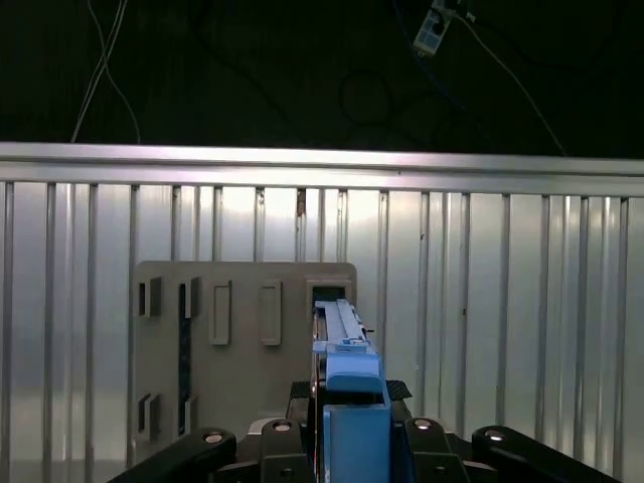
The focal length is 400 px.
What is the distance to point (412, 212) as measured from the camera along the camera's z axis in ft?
1.267

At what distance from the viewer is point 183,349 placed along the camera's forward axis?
35.7 centimetres

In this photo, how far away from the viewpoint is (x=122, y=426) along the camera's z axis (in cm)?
38.1

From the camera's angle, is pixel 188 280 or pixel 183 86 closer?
pixel 188 280

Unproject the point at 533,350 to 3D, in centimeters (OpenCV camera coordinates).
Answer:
(20.9, 10.2, 38.7)

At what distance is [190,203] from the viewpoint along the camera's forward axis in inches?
15.07

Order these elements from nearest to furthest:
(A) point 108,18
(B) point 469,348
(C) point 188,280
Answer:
(C) point 188,280 → (B) point 469,348 → (A) point 108,18

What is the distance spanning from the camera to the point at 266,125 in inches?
47.85

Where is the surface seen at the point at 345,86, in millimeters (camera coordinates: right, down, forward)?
(79, -488, 1215)

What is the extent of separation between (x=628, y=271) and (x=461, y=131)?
36.37 inches

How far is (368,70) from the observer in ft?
3.984

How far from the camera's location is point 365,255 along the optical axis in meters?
0.385

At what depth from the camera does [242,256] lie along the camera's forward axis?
38.2cm

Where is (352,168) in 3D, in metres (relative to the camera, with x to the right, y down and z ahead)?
(0.032, -0.075, 0.386)

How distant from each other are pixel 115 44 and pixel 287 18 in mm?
533

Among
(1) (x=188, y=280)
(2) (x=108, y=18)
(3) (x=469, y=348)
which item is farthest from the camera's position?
(2) (x=108, y=18)

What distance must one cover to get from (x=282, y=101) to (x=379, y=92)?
299 millimetres

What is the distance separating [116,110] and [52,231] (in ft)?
3.255

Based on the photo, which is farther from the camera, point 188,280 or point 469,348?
point 469,348

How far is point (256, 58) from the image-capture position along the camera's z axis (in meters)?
1.211

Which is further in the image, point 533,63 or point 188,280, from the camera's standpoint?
point 533,63

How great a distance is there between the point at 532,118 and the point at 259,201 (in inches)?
45.64

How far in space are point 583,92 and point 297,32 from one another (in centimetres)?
90.5
